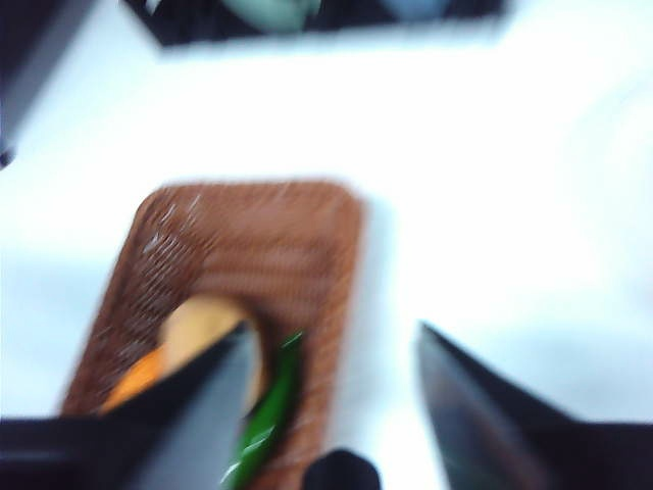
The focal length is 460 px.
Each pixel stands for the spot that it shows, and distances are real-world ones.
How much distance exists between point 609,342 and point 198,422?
0.946ft

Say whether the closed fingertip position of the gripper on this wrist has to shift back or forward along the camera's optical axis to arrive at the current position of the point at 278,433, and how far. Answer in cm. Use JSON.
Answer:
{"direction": "forward", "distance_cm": 16.4}

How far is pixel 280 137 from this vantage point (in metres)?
0.46

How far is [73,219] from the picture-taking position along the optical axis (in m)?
0.49

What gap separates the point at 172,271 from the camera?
390mm

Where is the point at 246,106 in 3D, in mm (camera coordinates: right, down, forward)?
(-95, -148, 496)

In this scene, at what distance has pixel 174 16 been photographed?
543 millimetres

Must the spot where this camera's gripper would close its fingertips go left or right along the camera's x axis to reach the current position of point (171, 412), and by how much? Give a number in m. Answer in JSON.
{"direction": "left", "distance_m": 0.028}

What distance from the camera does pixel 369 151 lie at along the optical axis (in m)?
0.42

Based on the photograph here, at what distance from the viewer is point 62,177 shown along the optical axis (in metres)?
0.53

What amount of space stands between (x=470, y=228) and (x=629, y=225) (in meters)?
0.10

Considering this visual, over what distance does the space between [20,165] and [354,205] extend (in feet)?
1.55

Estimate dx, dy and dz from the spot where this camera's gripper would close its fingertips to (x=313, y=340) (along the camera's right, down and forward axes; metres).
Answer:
(-0.015, 0.046, 0.209)

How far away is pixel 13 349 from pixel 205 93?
326mm

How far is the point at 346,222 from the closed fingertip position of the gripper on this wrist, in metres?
0.19

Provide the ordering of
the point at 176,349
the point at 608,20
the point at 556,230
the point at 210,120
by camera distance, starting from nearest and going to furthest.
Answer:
the point at 176,349, the point at 556,230, the point at 608,20, the point at 210,120

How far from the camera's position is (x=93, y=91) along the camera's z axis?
0.59 metres

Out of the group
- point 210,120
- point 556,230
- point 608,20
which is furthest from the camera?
point 210,120

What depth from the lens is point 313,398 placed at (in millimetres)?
278

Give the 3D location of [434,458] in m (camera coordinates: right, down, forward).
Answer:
(0.063, 0.137, 0.294)

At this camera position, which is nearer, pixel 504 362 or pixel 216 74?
pixel 504 362

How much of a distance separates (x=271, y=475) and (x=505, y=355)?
175 mm

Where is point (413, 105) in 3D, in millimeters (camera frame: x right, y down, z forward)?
(74, -129, 429)

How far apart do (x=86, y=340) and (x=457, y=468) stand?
1.020 feet

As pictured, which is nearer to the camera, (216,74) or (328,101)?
(328,101)

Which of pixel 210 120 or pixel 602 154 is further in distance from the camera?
pixel 210 120

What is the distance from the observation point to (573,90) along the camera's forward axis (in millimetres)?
386
